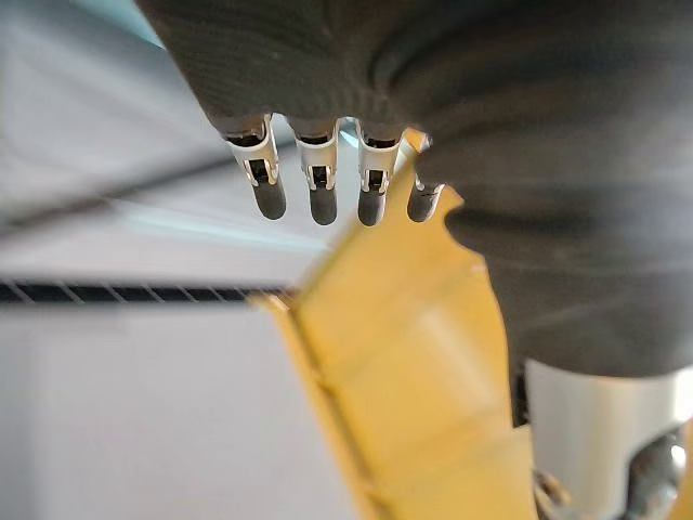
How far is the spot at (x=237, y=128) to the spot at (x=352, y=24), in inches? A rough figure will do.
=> Straight line: 2 in.
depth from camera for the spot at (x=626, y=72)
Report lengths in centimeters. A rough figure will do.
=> That's 4 cm.
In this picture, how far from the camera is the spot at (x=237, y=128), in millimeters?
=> Roughly 97 mm from the viewpoint.
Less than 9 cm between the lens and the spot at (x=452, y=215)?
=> Yep
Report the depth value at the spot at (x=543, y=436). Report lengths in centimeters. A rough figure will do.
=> That's 6 cm.
